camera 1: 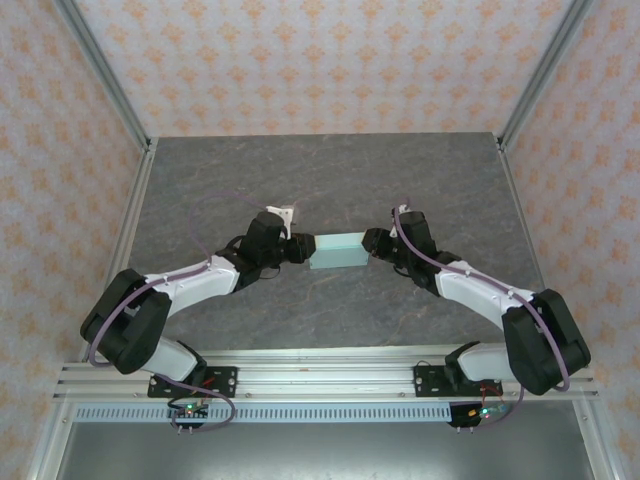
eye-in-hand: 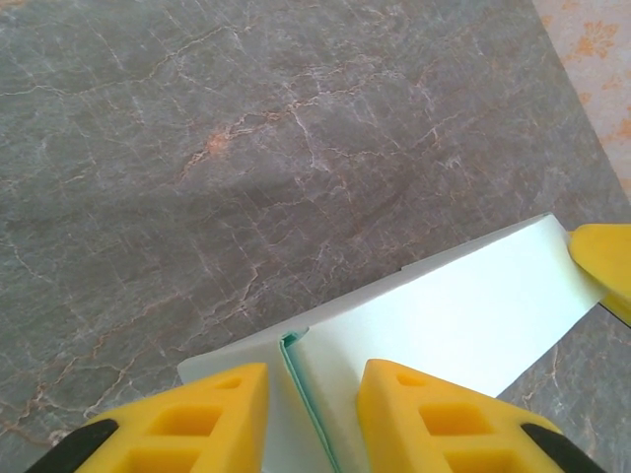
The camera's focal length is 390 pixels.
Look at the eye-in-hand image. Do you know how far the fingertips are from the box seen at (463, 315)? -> 0.055 metres
